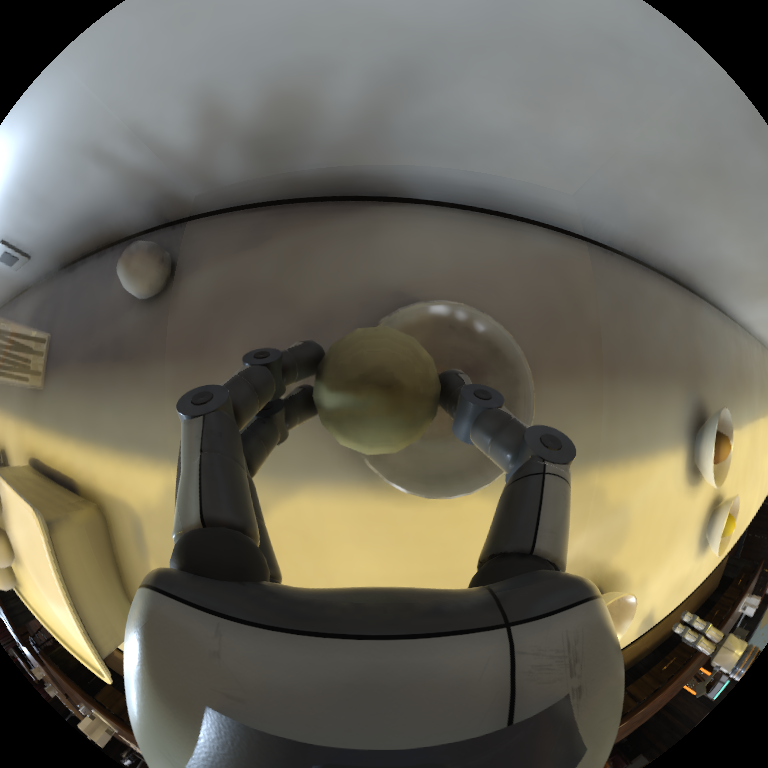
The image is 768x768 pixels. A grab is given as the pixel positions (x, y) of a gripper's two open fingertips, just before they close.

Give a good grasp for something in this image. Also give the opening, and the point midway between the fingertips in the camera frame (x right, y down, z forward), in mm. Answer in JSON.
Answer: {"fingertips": [[127, 297], [162, 241]], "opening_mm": 69, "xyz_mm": [-248, -119, 195]}

